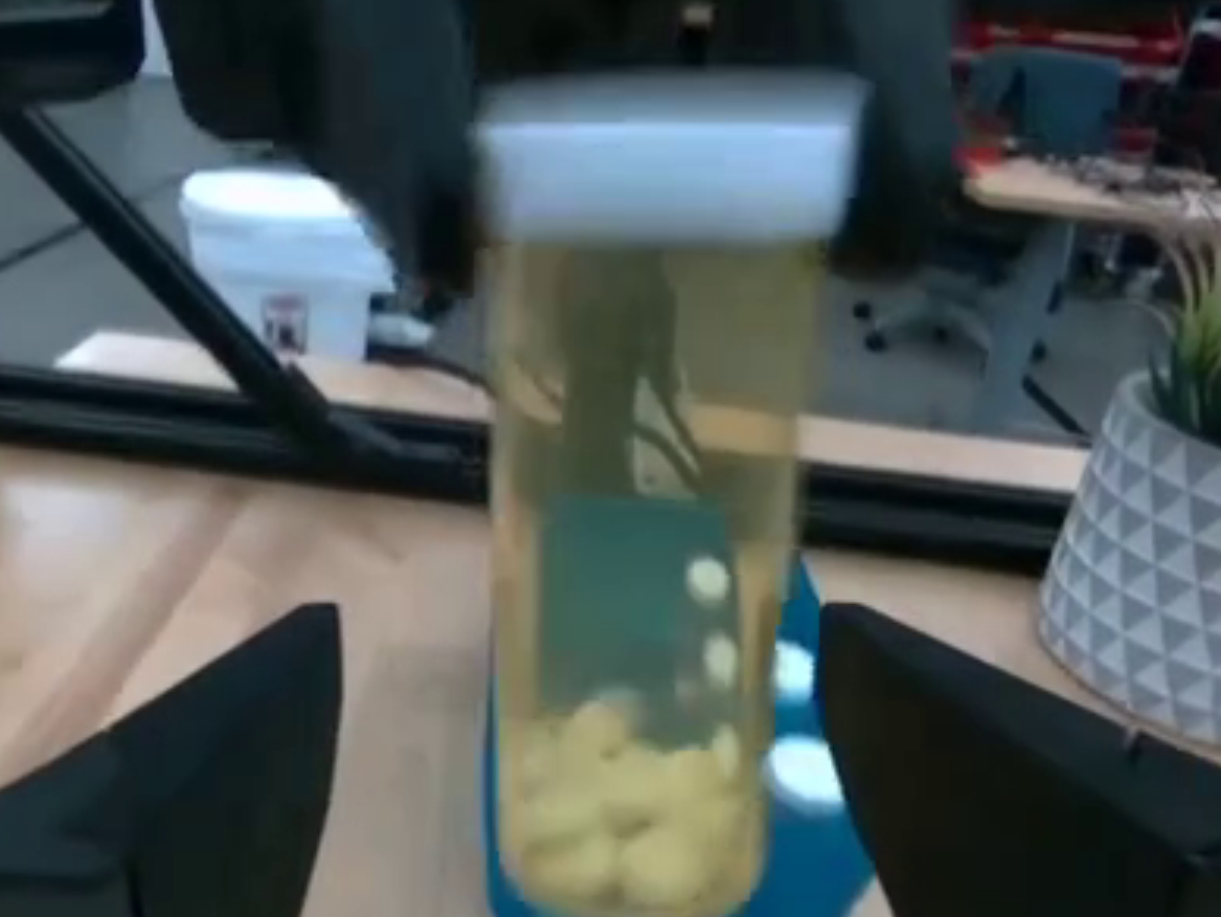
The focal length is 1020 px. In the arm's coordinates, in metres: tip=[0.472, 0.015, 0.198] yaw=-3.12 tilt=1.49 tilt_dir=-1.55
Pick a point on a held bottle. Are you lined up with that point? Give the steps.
Held bottle: pixel (660, 529)
Where the gripper would land if lowered straight down: below the picture
Gap right in the picture ≈ 0.000 m
Gap up in the picture ≈ -0.027 m (as if seen from straight overhead; perspective puts the point's pixel above the landing spot)
Picture right, in the arm's axes = (cos(yaw), sin(yaw)) = (cos(-3.12), sin(-3.12)) = (-1.000, -0.022)
Picture up, in the arm's axes = (-sin(yaw), cos(yaw)) = (0.022, -1.000)
Move = gap right * picture right + gap up * picture up = 0.000 * (-1.000, -0.022) + (-0.027) * (0.022, -1.000) = (-0.001, 0.027) m
Target = tip + move = (0.472, 0.015) + (-0.001, 0.027) = (0.471, 0.042) m
Length of the move = sqrt((-0.001)^2 + 0.027^2) = 0.027 m
Lined up (within 0.02 m)? 0.027 >= 0.02, so no
